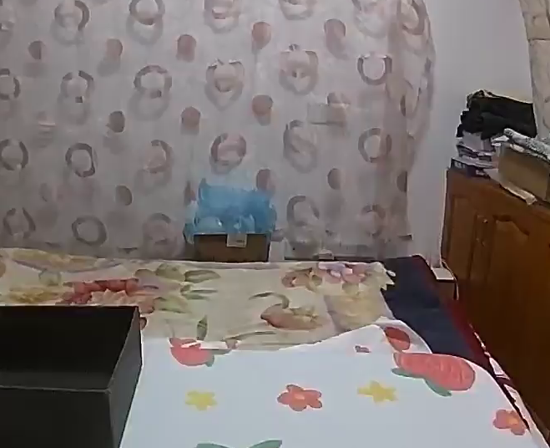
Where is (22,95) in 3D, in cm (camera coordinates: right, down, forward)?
(-105.3, -60.1, 201.6)

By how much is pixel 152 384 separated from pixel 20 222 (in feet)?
6.739

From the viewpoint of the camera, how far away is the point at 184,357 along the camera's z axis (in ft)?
1.417

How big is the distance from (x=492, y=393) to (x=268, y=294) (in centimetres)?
95.9

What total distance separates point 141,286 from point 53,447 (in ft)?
3.521

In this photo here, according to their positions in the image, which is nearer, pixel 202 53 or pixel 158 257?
pixel 202 53

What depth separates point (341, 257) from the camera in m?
2.288

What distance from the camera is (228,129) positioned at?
2185 mm

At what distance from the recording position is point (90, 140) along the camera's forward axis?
2.107 m

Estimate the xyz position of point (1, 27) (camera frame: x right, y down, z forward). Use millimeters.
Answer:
(-1117, -926, 1928)

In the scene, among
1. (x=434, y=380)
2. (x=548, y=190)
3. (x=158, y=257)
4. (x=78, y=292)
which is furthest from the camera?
(x=158, y=257)

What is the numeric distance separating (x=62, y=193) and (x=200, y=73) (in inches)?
31.92

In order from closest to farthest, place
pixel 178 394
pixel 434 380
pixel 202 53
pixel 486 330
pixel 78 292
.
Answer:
pixel 178 394, pixel 434 380, pixel 78 292, pixel 486 330, pixel 202 53

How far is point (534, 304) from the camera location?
157.7cm

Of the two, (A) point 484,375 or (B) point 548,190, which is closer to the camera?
(A) point 484,375

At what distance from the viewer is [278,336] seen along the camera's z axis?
111.6cm

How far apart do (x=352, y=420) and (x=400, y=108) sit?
2.005m

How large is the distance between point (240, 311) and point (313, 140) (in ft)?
3.803

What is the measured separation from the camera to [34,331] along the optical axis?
0.384 m

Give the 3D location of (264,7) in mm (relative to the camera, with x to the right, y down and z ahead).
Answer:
(12, -918, 2073)

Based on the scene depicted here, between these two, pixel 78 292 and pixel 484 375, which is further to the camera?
pixel 78 292

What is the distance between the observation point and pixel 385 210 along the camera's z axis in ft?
7.458

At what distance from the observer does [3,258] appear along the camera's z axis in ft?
4.541
